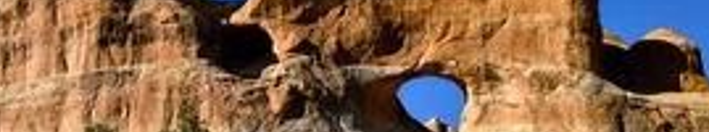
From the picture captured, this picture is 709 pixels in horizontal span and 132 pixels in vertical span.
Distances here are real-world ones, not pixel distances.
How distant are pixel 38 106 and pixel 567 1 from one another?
20.3 m

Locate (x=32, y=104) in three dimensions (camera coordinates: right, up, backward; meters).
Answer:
(-12.18, -1.45, -61.82)

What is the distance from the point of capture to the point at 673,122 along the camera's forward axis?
58048 mm

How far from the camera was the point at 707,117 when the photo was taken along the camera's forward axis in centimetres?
5825

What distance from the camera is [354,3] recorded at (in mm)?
63169

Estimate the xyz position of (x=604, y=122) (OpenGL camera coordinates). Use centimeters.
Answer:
(880, -199, -5749)

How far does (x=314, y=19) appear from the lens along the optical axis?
63.1 metres

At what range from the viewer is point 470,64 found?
60704mm

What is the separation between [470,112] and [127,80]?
12827 mm

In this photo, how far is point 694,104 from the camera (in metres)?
58.9

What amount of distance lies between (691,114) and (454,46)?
30.1 ft

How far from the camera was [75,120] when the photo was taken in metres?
60.5

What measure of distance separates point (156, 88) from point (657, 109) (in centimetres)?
1821

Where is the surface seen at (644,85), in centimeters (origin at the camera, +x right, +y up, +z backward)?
(1110, -76, -6269)

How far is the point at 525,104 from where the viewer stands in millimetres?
58762

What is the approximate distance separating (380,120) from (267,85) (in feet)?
14.9

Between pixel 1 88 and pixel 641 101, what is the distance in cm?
2443

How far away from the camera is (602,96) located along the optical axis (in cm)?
5826
